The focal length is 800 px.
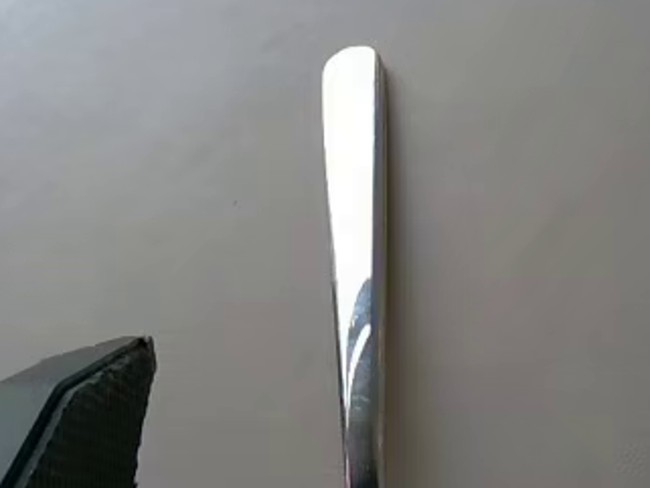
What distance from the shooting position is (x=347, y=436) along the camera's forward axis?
116 millimetres

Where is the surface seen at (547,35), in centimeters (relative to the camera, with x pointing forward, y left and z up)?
(15.1, -4.2, 3.9)

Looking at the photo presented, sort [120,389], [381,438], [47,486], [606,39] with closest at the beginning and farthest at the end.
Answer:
[47,486]
[120,389]
[381,438]
[606,39]

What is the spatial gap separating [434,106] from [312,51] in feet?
0.115

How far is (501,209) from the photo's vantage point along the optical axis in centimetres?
13.2

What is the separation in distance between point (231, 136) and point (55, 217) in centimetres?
4.1

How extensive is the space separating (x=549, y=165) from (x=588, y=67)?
0.022 metres

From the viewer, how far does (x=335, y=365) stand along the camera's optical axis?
125 mm

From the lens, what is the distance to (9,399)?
7.5 centimetres

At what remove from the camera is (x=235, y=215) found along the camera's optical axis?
0.151 metres

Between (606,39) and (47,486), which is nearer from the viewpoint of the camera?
(47,486)

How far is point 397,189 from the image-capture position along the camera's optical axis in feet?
0.465

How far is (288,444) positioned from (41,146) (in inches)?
4.10

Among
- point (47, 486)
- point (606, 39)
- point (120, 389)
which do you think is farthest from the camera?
point (606, 39)

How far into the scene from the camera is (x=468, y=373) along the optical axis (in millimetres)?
117

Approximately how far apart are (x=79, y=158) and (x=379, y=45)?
0.069m

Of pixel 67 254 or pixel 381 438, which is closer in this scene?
pixel 381 438

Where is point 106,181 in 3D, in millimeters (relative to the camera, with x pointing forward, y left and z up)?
(171, 46, 13)

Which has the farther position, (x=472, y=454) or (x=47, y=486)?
(x=472, y=454)

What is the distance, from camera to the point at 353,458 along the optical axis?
0.374 feet

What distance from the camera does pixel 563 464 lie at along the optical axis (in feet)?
0.339

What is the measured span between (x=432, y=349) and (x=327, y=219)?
1.33 inches

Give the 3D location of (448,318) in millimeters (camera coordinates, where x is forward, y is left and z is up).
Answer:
(123, -19, -12)
